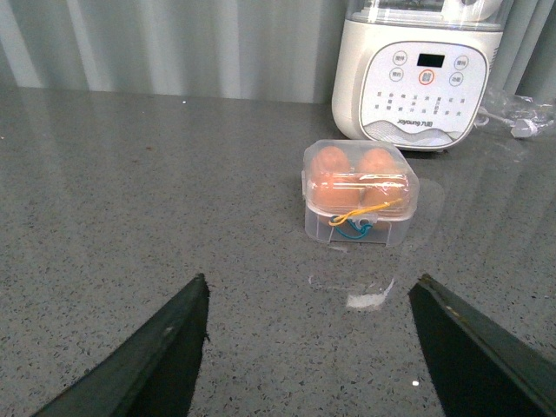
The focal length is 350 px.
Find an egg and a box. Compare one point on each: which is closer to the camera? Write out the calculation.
Egg: pixel (331, 160), depth: about 32.3 cm
Box: pixel (360, 182), depth: about 29.3 cm
Comparison: 29.3 < 32.3
Answer: box
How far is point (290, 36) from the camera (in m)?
0.667
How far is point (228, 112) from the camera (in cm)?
65.2
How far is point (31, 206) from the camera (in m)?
0.348
